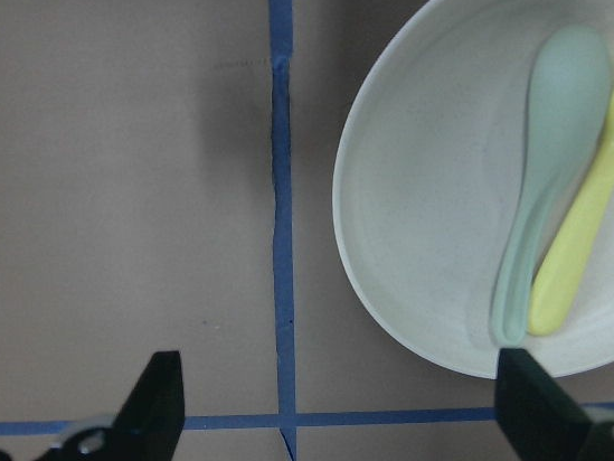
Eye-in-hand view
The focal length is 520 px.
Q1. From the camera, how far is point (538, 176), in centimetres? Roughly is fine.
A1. 25 centimetres

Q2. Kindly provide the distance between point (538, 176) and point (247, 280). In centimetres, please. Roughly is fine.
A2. 15 centimetres

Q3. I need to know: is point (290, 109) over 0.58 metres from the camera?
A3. nope

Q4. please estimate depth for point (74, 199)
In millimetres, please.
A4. 249 millimetres

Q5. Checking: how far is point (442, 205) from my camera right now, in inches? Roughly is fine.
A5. 10 inches

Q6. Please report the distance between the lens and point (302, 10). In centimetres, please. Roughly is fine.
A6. 22 centimetres

